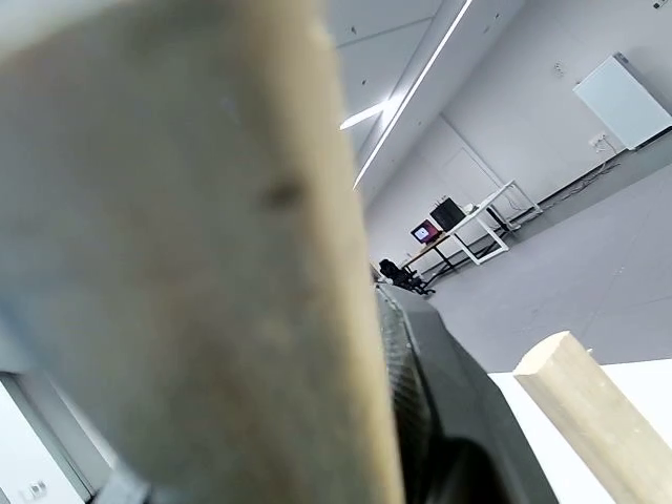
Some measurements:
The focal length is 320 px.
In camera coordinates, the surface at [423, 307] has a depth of 3 in.
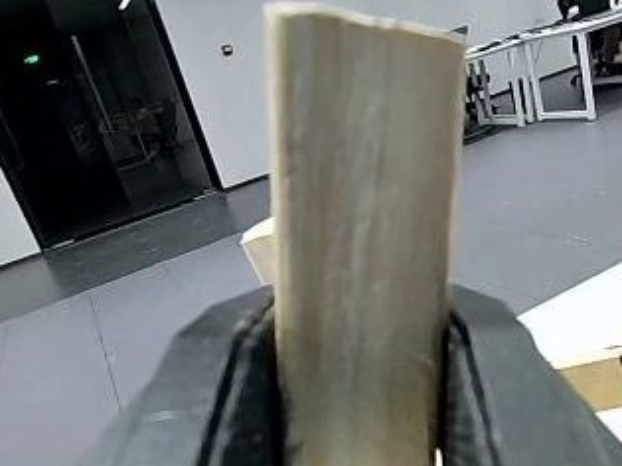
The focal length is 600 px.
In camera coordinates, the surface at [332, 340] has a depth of 3 in.
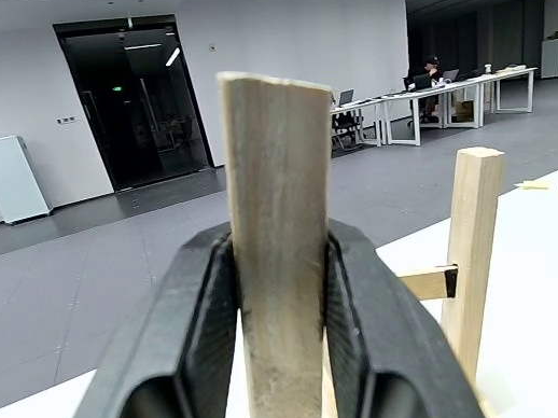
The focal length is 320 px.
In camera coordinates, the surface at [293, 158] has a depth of 3 in.
